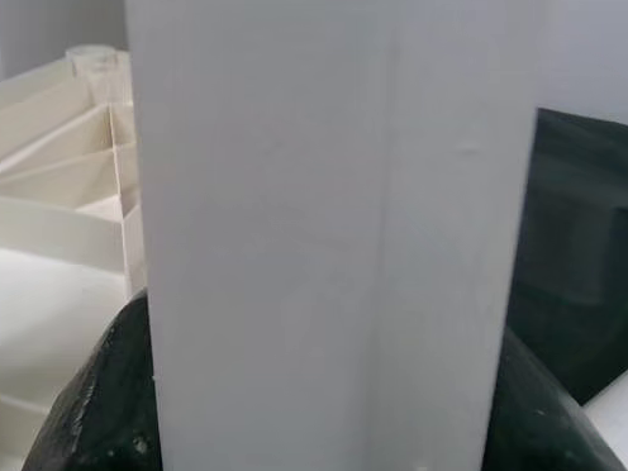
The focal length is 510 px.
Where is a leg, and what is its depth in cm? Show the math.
Pixel: (333, 258)
Edge pixels: (147, 244), (515, 244)
Size in pixels = 515 - 147 = 368 px
True size ≈ 4.0 cm
Distance = focal length · true size / size in pixels = 510 · 4.0 / 368 = 5.5 cm
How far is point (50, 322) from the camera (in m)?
0.262
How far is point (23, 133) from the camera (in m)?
0.442
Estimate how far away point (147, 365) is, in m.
0.066
